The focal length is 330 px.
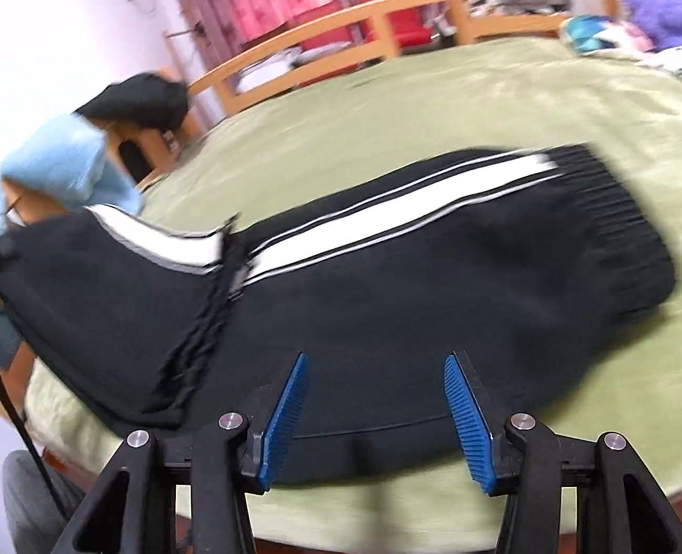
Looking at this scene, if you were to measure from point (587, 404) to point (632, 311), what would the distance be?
0.064 metres

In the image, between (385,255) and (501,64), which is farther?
(501,64)

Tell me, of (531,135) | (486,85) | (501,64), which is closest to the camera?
(531,135)

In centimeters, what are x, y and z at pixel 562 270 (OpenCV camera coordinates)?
(14.6, -0.5, 17.9)

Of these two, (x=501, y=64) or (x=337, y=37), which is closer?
(x=501, y=64)

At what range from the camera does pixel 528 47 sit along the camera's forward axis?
71.7 centimetres

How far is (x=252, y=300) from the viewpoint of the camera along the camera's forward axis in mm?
290

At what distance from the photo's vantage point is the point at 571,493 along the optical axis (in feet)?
0.346

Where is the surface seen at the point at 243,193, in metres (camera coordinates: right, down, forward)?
(-0.178, -0.149, 0.557)

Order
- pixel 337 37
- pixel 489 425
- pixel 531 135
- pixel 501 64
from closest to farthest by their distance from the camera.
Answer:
pixel 489 425 < pixel 531 135 < pixel 501 64 < pixel 337 37

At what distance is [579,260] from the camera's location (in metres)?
0.176

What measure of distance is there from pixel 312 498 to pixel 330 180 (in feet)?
1.291

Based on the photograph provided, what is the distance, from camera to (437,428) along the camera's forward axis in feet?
0.511

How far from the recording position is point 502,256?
0.690 ft

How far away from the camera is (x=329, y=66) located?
3.356ft

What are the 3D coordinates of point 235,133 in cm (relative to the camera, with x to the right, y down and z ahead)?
(-37.5, -49.2, 101.6)

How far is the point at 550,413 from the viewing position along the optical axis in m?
0.144

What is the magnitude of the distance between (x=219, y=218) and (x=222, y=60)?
2479mm

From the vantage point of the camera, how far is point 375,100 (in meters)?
0.687

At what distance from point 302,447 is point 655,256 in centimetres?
26.8

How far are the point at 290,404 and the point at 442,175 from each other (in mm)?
238

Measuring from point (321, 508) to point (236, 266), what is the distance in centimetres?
24.1

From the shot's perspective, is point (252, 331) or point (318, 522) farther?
point (252, 331)
